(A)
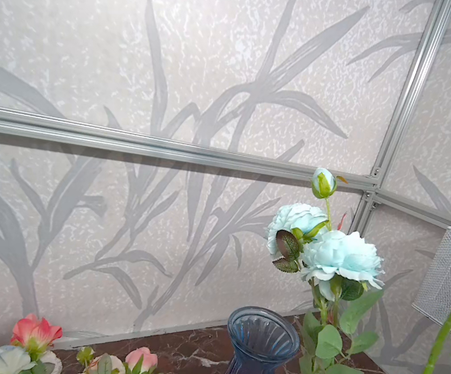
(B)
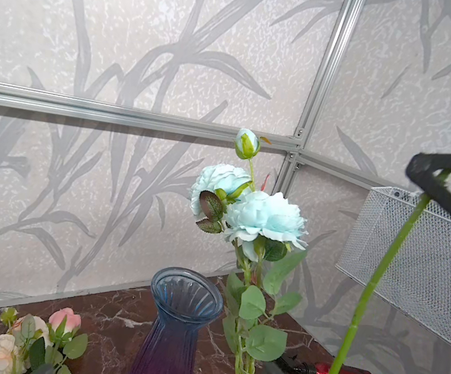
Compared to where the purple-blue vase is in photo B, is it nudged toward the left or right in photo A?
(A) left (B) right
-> B
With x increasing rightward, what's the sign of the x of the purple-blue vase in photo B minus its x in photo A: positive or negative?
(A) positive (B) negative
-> B
